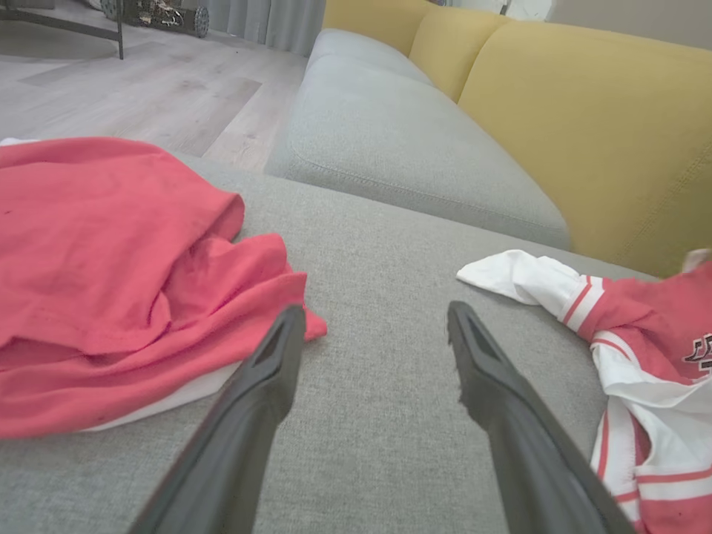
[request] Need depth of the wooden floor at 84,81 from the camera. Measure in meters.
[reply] Around 1.456 meters.
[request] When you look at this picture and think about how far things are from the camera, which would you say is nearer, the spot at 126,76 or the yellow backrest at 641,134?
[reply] The yellow backrest at 641,134.
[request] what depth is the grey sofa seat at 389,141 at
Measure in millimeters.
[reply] Around 637 millimeters.
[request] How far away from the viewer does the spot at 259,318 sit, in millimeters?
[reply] Around 198 millimeters.
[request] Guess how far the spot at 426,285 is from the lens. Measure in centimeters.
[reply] Around 28.1 centimeters.
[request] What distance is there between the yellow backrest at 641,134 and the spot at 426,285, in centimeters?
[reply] Around 59.7 centimeters.
